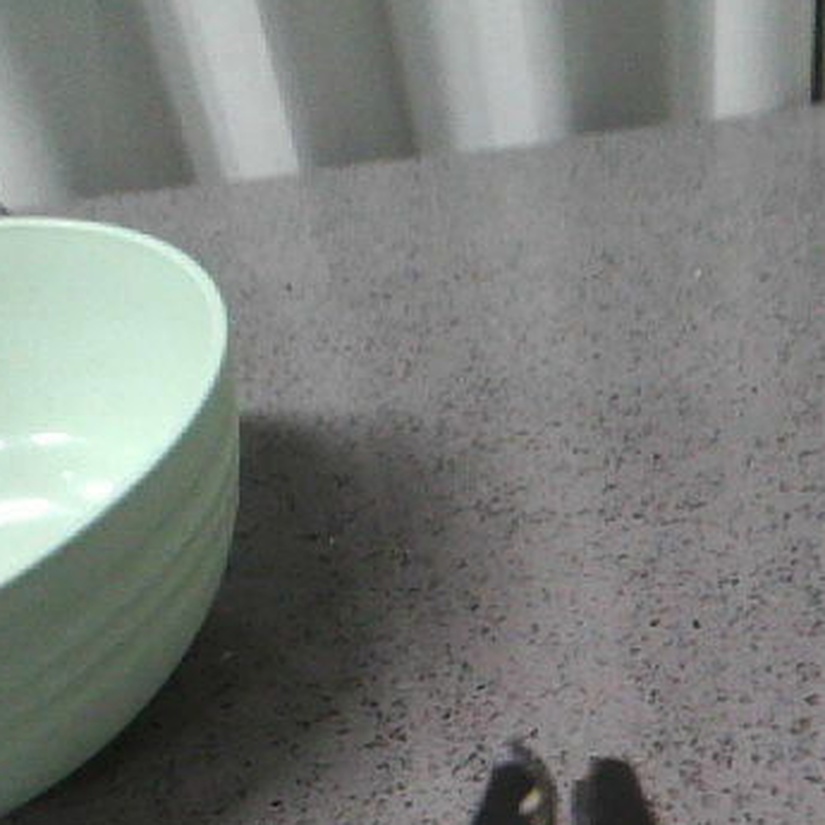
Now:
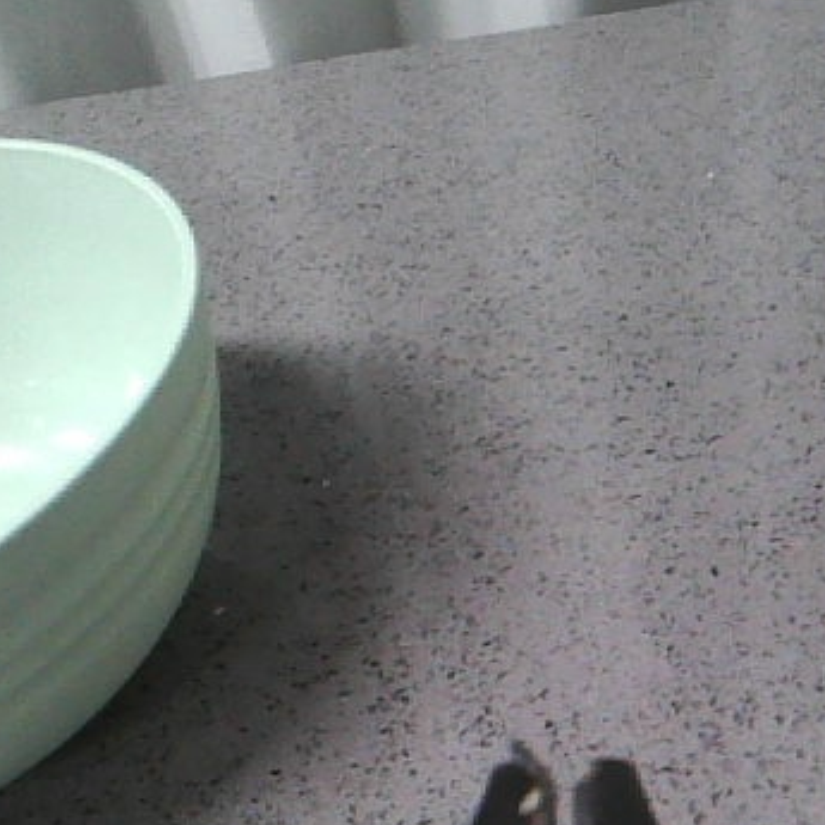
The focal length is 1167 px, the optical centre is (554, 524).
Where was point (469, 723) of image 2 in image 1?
[463, 759]
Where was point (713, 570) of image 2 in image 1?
[695, 623]
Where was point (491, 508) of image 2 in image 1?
[487, 564]
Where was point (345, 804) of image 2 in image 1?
out of view
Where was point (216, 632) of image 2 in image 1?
[224, 675]
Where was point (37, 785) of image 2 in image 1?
[48, 814]
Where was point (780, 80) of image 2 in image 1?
[764, 190]
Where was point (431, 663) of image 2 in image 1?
[428, 705]
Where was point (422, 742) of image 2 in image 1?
[417, 777]
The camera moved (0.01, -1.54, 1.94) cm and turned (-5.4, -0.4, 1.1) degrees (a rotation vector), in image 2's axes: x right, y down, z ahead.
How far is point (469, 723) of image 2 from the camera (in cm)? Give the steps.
Same point in image 1: (463, 759)
Lens distortion: small
Without the rotation = (463, 759) rotated by (5.4, 0.4, -1.1) degrees = (476, 648)
Disparity in y = 648 - 723 = -75 px
Pixels from centre = 648 - 524 = 124 px
Depth = (focal length * move down - pixels from centre * move ahead) / disparity = (1167 * (-1.54) - 124 * 1.94) / (-75) = (-1797.18 - 240.56) / (-75) = -2037.74 / (-75) = 27.2 cm
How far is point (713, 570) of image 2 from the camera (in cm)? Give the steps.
Same point in image 1: (695, 623)
Lens distortion: small
Without the rotation = (695, 623) rotated by (5.4, 0.4, -1.1) degrees = (704, 510)
Disparity in y = 510 - 570 = -60 px
Pixels from centre = 510 - 524 = -14 px
Depth = (focal length * move down - pixels from centre * move ahead) / disparity = (1167 * (-1.54) - (-14) * 1.94) / (-60) = (-1797.18 - (-27.16)) / (-60) = -1770.02 / (-60) = 29.5 cm
